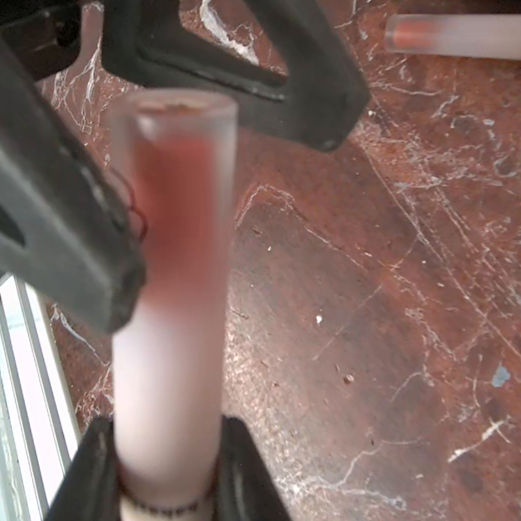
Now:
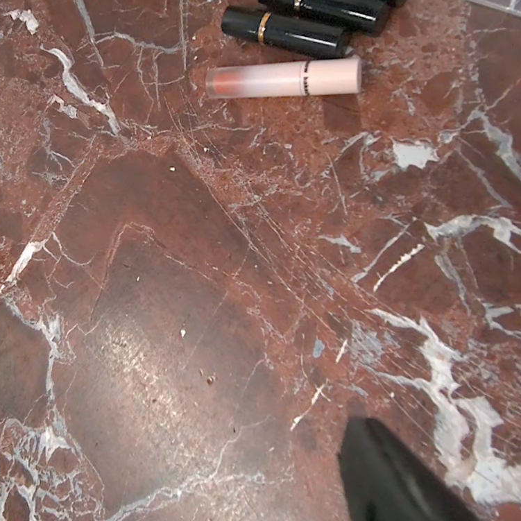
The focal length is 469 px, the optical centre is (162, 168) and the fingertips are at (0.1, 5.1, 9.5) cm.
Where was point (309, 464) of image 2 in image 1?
[468, 506]
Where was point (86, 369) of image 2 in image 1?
[200, 332]
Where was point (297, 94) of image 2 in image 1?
[513, 57]
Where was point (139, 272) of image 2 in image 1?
[271, 242]
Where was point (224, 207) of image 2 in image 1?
[388, 185]
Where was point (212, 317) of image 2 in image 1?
[358, 309]
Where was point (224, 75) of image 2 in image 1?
[411, 24]
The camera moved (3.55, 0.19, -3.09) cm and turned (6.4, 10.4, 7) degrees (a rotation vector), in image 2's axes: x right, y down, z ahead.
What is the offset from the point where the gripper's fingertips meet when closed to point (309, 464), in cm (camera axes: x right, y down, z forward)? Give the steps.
In image 1: (468, 506)
Lens distortion: small
Without the rotation = (468, 506) rotated by (-6.4, -10.4, -7) degrees = (417, 515)
Shift in x = 417 − 309 = 108 px
Pixels from centre = 417 − 162 = 255 px
Depth = (focal length × move right − pixels from centre × move ahead) / shift = (469 × 3.55 − 255 × (-3.09)) / 108 = (1664.95 − (-787.95)) / 108 = 2452.9 / 108 = 22.7 cm
Right of the camera ≈ 7.1 cm
Down from the camera ≈ 13.4 cm
From the fingertips = (right, down, depth) − fingertips = (7.1, 13.4, 22.7) − (0.1, 5.1, 9.5) = (7.0, 8.3, 13.2) cm
Would the fingertips close on that exact spot? no
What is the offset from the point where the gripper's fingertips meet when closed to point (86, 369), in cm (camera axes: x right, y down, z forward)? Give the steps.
In image 1: (200, 332)
Lens distortion: small
Without the rotation = (200, 332) rotated by (-6.4, -10.4, -7) degrees = (138, 392)
Shift in x = 138 − 86 = 52 px
Pixels from centre = 138 − 162 = -24 px
Depth = (focal length × move right − pixels from centre × move ahead) / shift = (469 × 3.55 − (-24) × (-3.09)) / 52 = (1664.95 − 74.16) / 52 = 1590.79 / 52 = 30.6 cm
Right of the camera ≈ -5.0 cm
Down from the camera ≈ 12.2 cm
From the fingertips = (right, down, depth) − fingertips = (-5.0, 12.2, 30.6) − (0.1, 5.1, 9.5) = (-5.1, 7.1, 21.1) cm
Would the fingertips close on that exact spot? no
